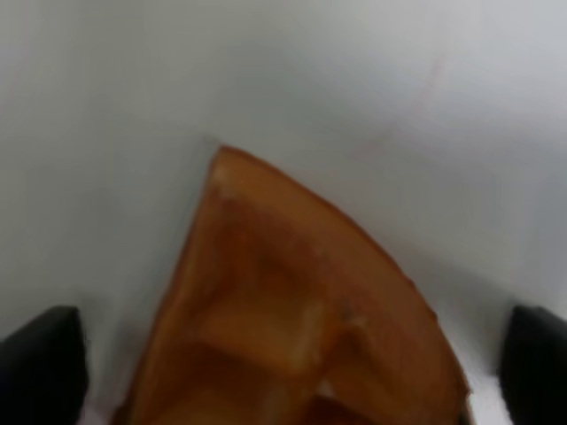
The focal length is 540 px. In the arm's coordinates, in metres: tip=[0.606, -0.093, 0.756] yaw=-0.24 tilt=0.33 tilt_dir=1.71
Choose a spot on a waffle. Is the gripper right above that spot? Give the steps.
Waffle: at (292, 328)
Spot straight below the gripper: (296, 347)
Error right in the picture ≈ 0.001 m
Error up in the picture ≈ 0.010 m
Picture right, in the arm's axes = (cos(yaw), sin(yaw)) = (cos(-0.24), sin(-0.24)) = (0.971, -0.238)
Picture up, in the arm's axes = (-sin(yaw), cos(yaw)) = (0.238, 0.971)
Move = error right · picture right + error up · picture up = 0.001 · (0.971, -0.238) + 0.010 · (0.238, 0.971) = (0.003, 0.009) m
Goal = tip + move = (0.606, -0.093) + (0.003, 0.009) = (0.609, -0.084) m
Length of the move = √(0.003² + 0.009²) = 0.009 m
Lined up (within 0.02 m)? 0.009 < 0.02, so yes
